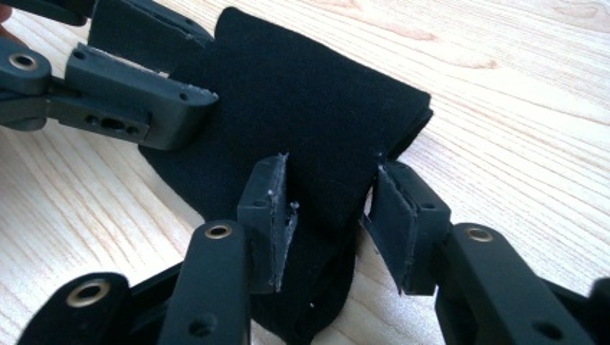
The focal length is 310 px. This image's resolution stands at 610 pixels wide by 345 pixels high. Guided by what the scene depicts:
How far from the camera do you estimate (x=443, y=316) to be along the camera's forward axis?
0.228ft

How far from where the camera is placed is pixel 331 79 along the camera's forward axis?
9.7 cm

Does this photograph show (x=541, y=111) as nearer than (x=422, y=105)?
No

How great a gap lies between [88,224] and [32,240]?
0.82 inches

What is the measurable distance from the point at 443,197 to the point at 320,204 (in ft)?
0.192

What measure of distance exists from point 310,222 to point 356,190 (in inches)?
0.64

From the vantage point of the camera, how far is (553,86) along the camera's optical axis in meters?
0.144

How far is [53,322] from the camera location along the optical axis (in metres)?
0.048

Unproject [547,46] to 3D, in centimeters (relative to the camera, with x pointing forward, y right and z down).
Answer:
(15.6, 12.2, -6.3)

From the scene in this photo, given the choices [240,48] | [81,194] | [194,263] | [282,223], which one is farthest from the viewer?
[81,194]

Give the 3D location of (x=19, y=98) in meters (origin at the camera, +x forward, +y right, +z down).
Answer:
(0.074, -0.068, -0.018)

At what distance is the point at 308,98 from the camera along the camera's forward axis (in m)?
0.095

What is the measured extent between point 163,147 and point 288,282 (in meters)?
0.055

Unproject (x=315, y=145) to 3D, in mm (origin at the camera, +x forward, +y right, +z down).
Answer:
(91, 3, -8)

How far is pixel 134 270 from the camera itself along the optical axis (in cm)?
11.1

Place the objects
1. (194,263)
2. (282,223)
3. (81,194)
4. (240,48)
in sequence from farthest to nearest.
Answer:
(81,194)
(240,48)
(282,223)
(194,263)

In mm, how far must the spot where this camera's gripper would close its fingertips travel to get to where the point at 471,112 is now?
78

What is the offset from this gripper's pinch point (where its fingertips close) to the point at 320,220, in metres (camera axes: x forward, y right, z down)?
(-0.025, -0.004, 0.007)

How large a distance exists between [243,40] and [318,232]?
2.71 inches

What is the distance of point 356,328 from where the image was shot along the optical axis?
0.323 feet

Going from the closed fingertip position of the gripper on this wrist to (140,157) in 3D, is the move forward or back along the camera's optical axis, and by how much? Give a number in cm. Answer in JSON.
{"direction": "forward", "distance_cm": 2.2}

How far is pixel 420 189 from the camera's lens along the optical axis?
0.243 ft

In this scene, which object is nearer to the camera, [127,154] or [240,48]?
[240,48]

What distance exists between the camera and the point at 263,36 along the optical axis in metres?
0.106

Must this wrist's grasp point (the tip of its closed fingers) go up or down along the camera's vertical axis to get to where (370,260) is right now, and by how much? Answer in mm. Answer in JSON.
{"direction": "down", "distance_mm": 24}

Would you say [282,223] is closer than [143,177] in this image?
Yes

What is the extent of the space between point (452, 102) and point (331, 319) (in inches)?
4.28
